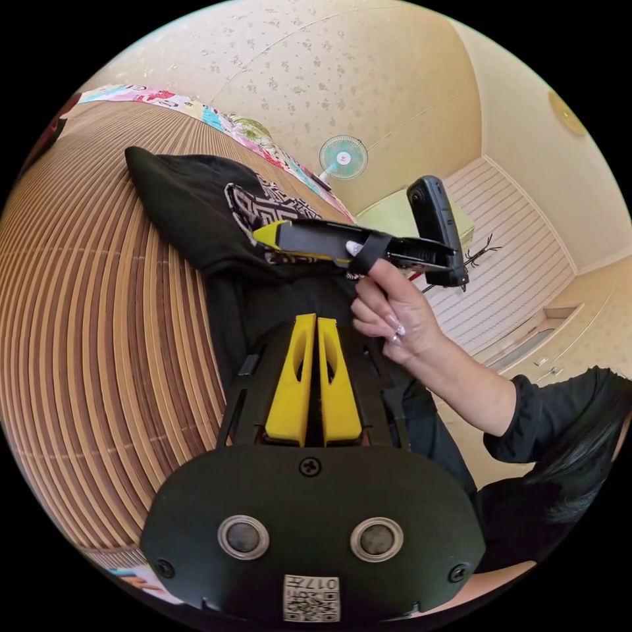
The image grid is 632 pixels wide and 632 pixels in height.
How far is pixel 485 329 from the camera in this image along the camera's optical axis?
1.834 meters

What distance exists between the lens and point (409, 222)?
1.856 meters

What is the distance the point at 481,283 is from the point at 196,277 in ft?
9.043

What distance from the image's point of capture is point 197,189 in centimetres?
14.4

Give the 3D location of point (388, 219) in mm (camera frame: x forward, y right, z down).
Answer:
(1963, 825, -1218)

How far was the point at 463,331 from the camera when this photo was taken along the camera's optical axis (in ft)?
6.584

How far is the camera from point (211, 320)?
0.389ft

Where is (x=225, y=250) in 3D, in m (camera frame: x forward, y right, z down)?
(0.124, -0.072, -0.053)

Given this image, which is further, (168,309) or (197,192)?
(197,192)

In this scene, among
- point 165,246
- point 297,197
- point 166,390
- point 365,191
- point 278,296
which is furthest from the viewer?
point 365,191

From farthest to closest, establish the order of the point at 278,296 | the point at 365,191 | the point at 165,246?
the point at 365,191 → the point at 278,296 → the point at 165,246

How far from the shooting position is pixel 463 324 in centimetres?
200.1

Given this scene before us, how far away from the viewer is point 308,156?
1232mm

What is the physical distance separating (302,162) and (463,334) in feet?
8.733

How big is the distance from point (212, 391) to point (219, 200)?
7.76 inches

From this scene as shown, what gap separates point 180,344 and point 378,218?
243.2cm

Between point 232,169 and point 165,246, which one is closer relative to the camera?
point 165,246

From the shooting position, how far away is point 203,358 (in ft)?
0.336

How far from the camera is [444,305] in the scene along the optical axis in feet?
6.925

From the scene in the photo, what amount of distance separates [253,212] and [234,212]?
46 millimetres

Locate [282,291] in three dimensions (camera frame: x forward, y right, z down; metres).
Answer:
(0.192, -0.040, -0.030)

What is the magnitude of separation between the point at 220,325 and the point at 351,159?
1.599 metres

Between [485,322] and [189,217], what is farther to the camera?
[485,322]
